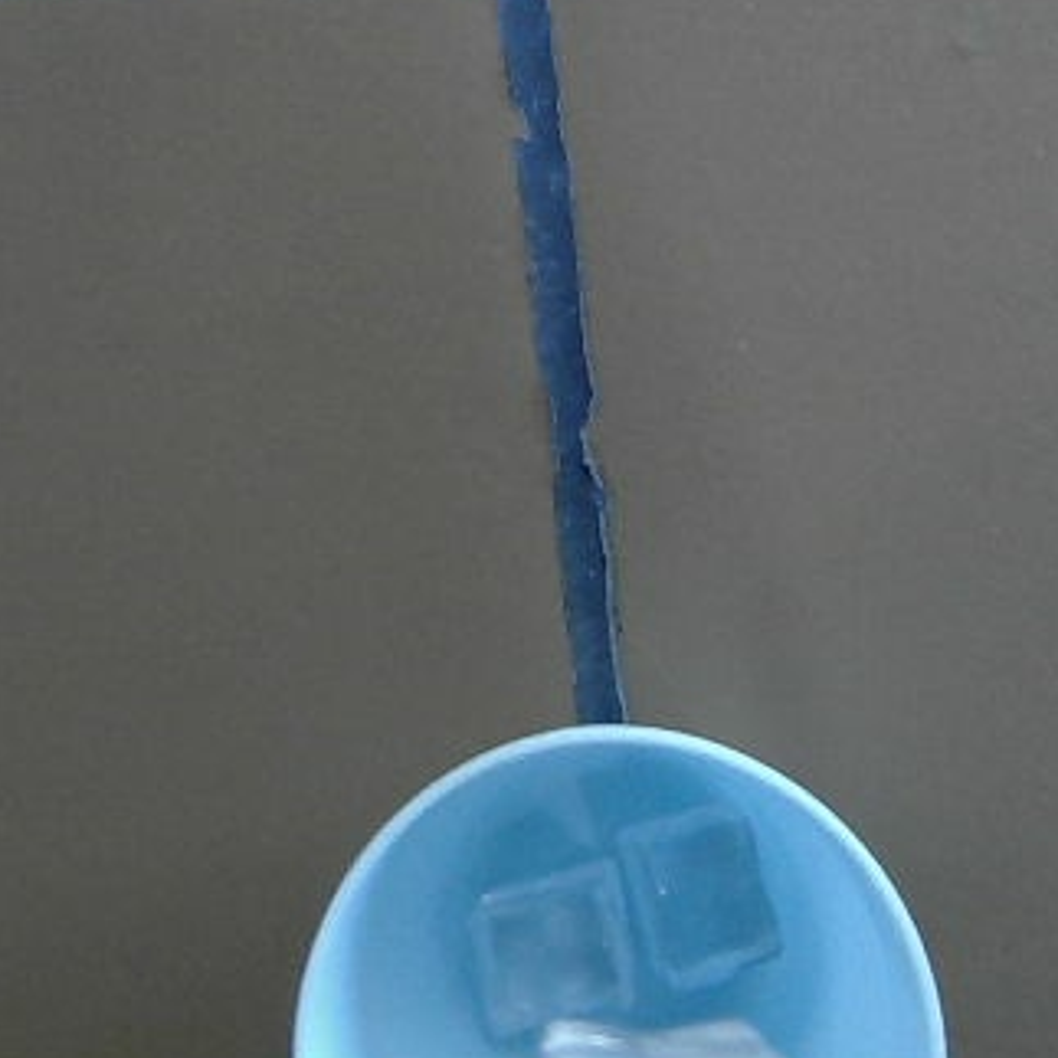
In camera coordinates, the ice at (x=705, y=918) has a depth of 24.8 cm.
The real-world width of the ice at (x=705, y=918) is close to 2.1 cm.
